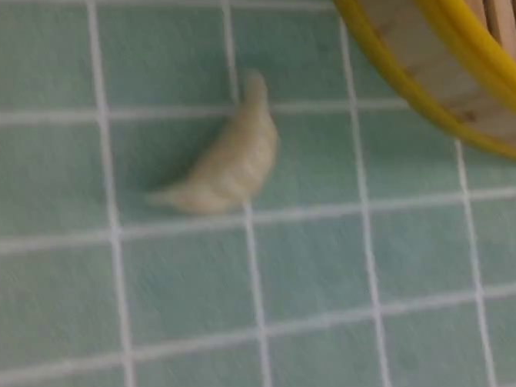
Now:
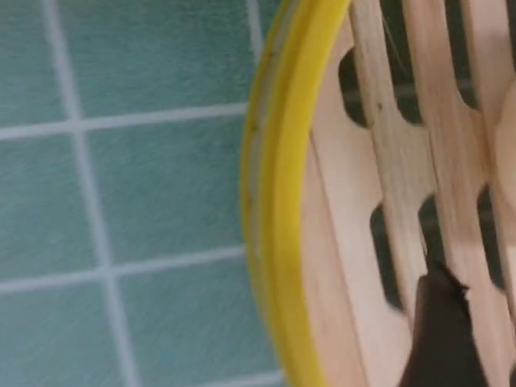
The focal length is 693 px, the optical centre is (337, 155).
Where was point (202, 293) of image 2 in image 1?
out of view
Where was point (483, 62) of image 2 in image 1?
out of view
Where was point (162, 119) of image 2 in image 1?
out of view
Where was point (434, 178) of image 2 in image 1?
out of view
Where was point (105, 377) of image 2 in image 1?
out of view
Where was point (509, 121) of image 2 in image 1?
out of view
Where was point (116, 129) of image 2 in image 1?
out of view
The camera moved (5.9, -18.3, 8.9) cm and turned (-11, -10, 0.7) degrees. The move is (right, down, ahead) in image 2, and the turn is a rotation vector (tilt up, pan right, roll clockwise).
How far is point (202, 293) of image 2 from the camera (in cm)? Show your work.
Same point in image 1: out of view, so can't triangulate
Estimated depth ≈ 18.0 cm
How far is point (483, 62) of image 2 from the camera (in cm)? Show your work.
Same point in image 1: out of view, so can't triangulate
Estimated depth ≈ 15.5 cm
